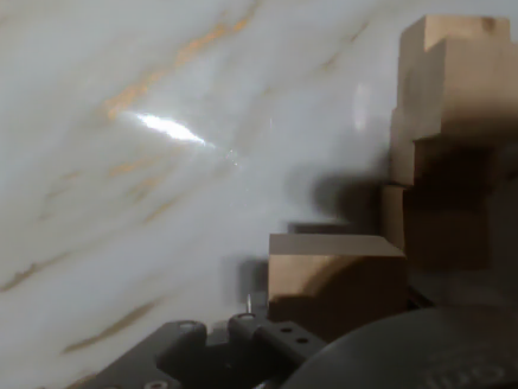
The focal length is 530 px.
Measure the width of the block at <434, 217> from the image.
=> 6.0 centimetres
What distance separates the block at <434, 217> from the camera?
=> 30.7 centimetres
